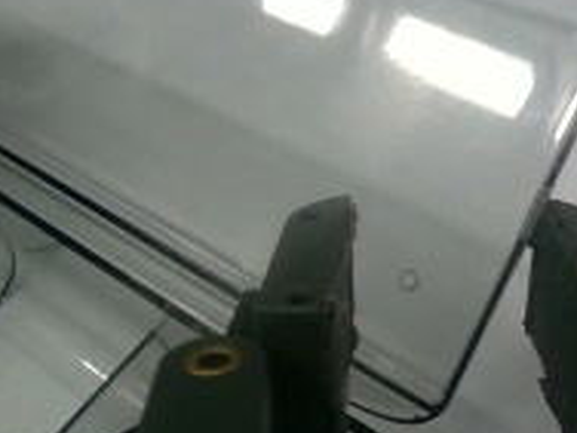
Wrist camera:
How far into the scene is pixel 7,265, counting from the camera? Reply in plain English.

The distance between the camera and pixel 7,265 comes out to 0.187 meters.

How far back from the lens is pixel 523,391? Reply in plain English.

From where the picture was taken, pixel 523,391 is about 0.142 meters away.

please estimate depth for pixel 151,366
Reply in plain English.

The depth at pixel 151,366 is 0.162 meters.

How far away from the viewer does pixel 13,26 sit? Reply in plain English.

The depth at pixel 13,26 is 0.171 meters.

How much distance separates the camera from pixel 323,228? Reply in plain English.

Relative to the camera, pixel 323,228 sits at a depth of 0.096 meters.

